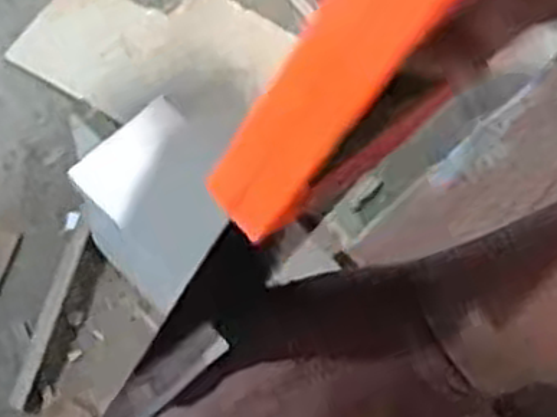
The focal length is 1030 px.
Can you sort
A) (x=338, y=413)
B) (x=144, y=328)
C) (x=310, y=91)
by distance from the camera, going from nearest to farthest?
(x=310, y=91) < (x=338, y=413) < (x=144, y=328)

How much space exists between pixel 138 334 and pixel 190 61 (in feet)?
1.187

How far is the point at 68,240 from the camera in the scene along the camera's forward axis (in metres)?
1.191

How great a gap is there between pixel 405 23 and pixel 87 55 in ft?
3.646

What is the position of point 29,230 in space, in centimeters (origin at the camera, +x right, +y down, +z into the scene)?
(-29.2, 2.6, 119.7)

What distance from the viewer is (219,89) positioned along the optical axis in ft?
4.325

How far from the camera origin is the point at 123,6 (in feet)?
4.362

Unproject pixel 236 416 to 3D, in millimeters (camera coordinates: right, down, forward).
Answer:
(-15, 75, 370)

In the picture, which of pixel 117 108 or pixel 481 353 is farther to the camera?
pixel 117 108

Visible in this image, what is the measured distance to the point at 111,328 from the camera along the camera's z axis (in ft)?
3.834

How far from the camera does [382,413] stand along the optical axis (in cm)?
37.7

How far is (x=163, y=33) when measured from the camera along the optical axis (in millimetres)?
1317

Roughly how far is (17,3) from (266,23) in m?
0.321

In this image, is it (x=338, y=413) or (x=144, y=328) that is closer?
(x=338, y=413)

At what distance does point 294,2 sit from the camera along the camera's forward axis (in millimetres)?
1349

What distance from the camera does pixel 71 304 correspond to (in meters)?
1.167

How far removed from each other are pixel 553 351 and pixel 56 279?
90.3 cm

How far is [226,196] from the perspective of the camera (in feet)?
0.931

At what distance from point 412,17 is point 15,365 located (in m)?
0.996

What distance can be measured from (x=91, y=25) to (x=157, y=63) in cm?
10.2

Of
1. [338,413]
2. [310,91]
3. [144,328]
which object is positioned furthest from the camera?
[144,328]

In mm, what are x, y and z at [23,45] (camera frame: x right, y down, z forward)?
(-321, -207, 1288)
